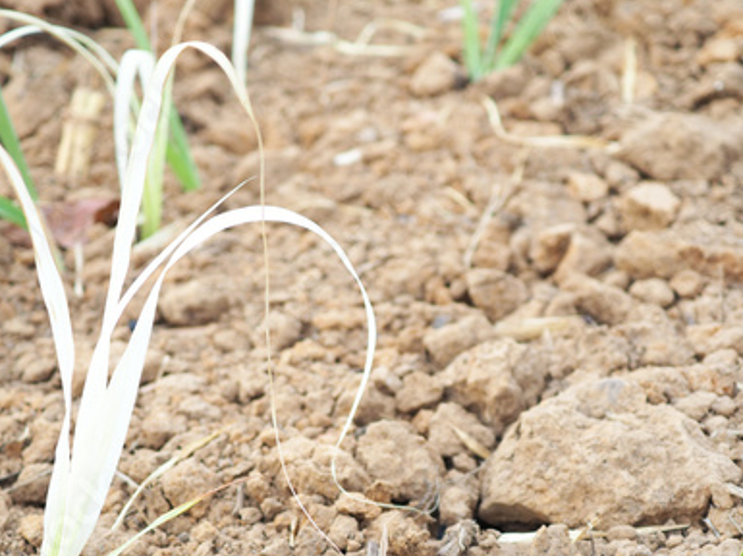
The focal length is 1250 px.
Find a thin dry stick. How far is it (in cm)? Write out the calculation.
Pixel: (543, 138)
Opposite edges: (487, 116), (614, 151)
Apparent span = √((614 − 487)² + (151 − 116)²) = 132 px
Real span ≈ 8.4 cm
Depth = focal length × real span ÷ apparent span = 1250 × 8.4 ÷ 132 = 79.5 cm
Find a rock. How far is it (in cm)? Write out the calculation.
Pixel: (601, 462)
Opposite edges: (481, 472), (726, 458)
Apparent span = √((726 − 481)² + (472 − 458)²) = 245 px
Real span ≈ 11.2 cm
Depth = focal length × real span ÷ apparent span = 1250 × 11.2 ÷ 245 = 57.1 cm
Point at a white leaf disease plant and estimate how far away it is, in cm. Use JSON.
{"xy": [122, 385], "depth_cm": 50.5}
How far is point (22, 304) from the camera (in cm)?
72.1
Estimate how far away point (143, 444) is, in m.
0.614
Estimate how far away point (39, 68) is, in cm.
86.2
